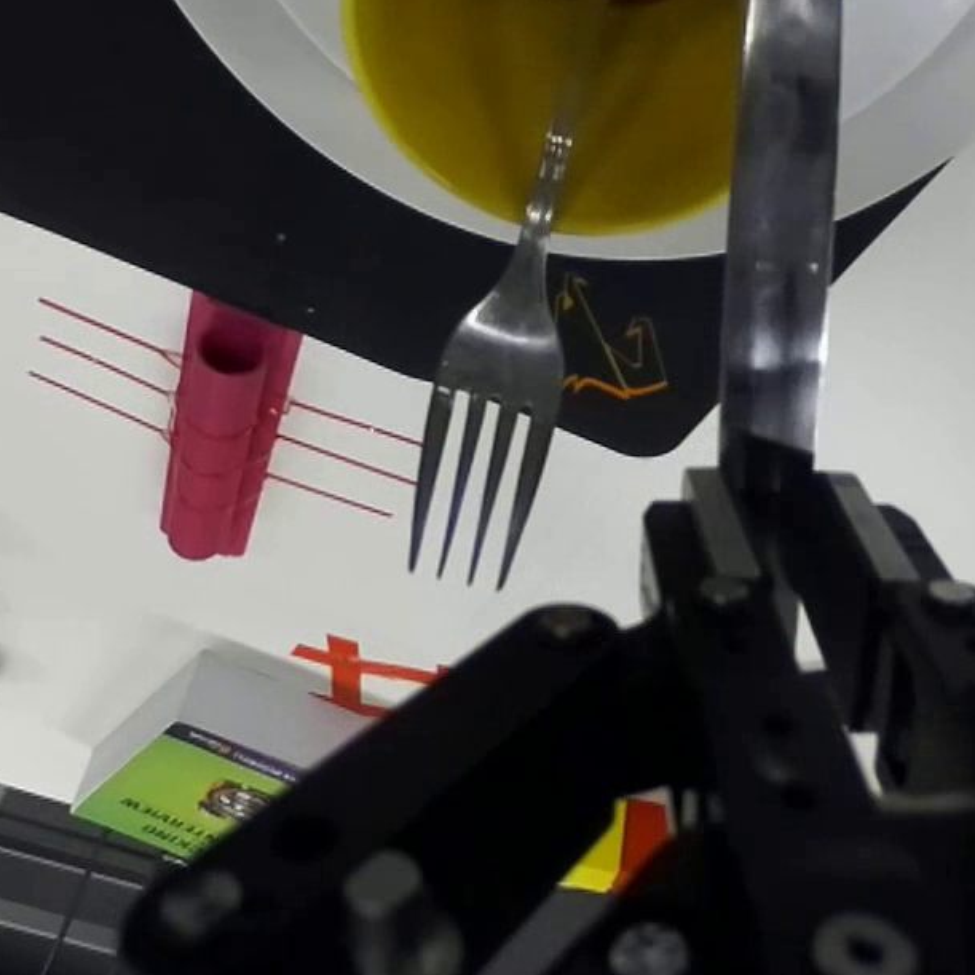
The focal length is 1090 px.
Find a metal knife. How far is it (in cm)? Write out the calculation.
Location: (785, 190)
Edges: (730, 205), (833, 212)
Apparent size = √((833 - 730)² + (212 - 205)²) = 103 px
True size ≈ 1.5 cm
Distance from the camera = focal length × true size / apparent size = 1090 × 1.5 / 103 = 15.9 cm
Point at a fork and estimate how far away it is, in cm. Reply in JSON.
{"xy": [508, 348], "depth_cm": 21.9}
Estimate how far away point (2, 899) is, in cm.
287.6
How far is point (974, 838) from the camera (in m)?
0.09
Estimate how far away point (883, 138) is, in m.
0.29
